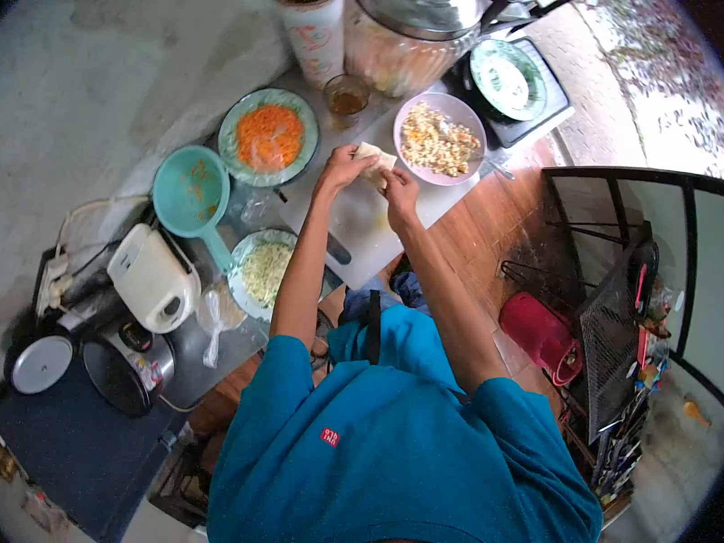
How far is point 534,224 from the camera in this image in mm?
1402

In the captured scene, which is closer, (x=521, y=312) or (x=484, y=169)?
(x=484, y=169)

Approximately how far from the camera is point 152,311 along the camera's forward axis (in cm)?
51.7

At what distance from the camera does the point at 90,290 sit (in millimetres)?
545

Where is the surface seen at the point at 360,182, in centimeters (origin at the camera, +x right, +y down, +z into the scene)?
(-0.1, -18.0, 53.9)

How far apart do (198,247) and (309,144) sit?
389mm

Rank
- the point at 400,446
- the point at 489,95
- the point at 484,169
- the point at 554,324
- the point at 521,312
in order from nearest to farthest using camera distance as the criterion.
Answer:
the point at 400,446
the point at 489,95
the point at 484,169
the point at 554,324
the point at 521,312

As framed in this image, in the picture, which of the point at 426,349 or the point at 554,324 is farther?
the point at 554,324

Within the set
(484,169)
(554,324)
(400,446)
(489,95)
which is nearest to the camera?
(400,446)

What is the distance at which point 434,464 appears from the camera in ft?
0.63

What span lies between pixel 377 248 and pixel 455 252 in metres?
0.93

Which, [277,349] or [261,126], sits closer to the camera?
[277,349]

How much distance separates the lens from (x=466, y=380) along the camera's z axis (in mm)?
338

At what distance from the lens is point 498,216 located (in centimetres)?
138.8

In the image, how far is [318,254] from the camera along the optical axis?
1.357 ft

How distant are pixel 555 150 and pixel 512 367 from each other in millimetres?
1498

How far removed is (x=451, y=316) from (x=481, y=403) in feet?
0.42

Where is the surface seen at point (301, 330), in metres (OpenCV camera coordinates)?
(-0.084, 0.084, 0.378)

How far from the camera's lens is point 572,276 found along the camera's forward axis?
4.773ft

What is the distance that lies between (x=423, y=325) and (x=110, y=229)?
74.9cm

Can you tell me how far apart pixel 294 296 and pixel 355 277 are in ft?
0.85

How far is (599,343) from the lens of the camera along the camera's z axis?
2.539ft

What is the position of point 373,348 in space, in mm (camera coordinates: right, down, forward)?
(22, 138, 485)
